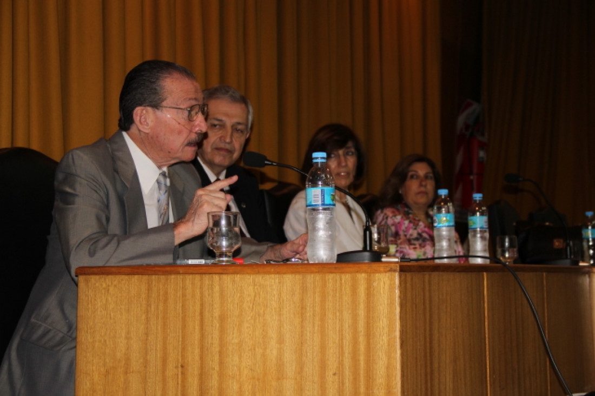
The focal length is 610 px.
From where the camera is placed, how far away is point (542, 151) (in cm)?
636

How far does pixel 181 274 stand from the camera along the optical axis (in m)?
1.29

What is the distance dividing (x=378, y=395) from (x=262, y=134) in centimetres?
266

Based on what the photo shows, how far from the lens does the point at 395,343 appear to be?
1.13 m

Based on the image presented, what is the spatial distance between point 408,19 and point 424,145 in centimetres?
101

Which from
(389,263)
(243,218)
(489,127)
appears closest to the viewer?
(389,263)

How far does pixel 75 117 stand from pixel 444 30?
11.9 feet

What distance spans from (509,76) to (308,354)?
211 inches

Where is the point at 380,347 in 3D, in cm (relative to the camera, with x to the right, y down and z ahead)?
(16, 28, 114)

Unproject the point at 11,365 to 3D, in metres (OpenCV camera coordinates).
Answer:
(-0.76, 0.44, 1.61)

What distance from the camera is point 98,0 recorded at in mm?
2756

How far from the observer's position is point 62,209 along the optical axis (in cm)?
162

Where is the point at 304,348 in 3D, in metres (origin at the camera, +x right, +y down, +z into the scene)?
(0.01, 0.30, 1.20)

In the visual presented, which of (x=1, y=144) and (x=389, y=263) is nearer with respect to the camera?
(x=389, y=263)

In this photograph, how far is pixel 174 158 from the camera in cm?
205

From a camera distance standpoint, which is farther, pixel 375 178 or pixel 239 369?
pixel 375 178

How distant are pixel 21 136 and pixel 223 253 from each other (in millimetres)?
1407

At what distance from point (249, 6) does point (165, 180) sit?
6.27 feet

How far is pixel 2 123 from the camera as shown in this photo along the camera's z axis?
2465 mm

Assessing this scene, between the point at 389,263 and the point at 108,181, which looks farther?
the point at 108,181

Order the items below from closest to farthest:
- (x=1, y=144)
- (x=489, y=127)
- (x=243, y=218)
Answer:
(x=1, y=144)
(x=243, y=218)
(x=489, y=127)

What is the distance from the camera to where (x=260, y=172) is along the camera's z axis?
3680mm

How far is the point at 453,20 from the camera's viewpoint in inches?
213
